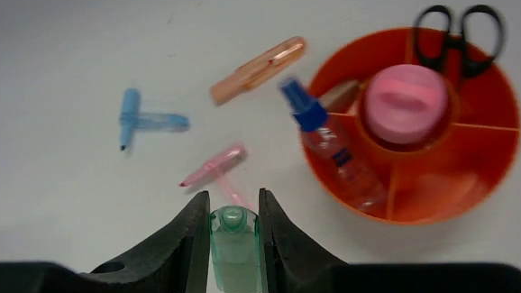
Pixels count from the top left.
Estimate the physical length of the blue cap at (309, 112) from the picture.
A) 0.06 m B) 0.04 m
Answer: B) 0.04 m
Compute the depth of the scissors at (471, 68) in camera coordinates.
A) 0.44 m B) 0.25 m
Answer: B) 0.25 m
I want to know how far the blue cap at (309, 112) is from the camera.
A) 0.47 m B) 0.25 m C) 0.89 m D) 1.68 m
Answer: B) 0.25 m
